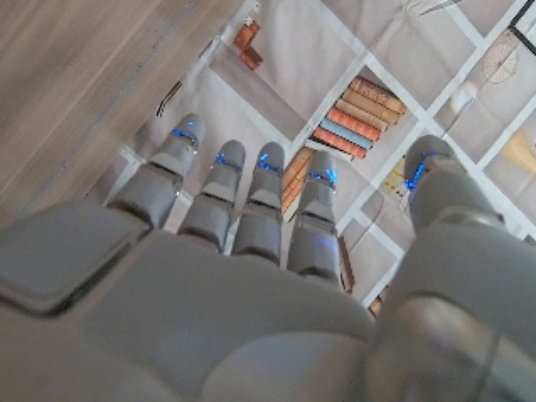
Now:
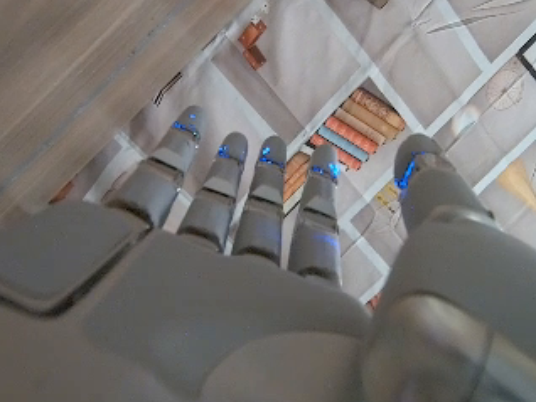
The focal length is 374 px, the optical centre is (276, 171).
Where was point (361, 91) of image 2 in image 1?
[359, 80]
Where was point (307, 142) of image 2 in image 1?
[311, 136]
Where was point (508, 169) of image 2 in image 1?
[510, 140]
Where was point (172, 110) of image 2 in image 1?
[174, 118]
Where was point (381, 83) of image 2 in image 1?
[378, 69]
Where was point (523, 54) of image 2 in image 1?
[515, 26]
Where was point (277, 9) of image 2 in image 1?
[268, 7]
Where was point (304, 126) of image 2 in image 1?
[306, 121]
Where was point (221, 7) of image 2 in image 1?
[217, 12]
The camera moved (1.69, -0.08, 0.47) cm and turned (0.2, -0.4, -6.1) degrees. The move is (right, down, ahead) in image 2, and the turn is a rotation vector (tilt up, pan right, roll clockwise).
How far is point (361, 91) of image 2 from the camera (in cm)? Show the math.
Match in image 1: (359, 80)
Lens distortion: small, but non-square pixels can throw off triangulation
Depth by eye ≈ 63.9 cm
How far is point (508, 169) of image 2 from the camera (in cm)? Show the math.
Match in image 1: (510, 140)
Lens distortion: small
Without the rotation = (510, 140) rotated by (-0.2, 0.4, 6.1) degrees = (516, 166)
Disparity in x = 516 - 508 = 8 px, too small to triangulate
Depth by eye ≈ 68.8 cm
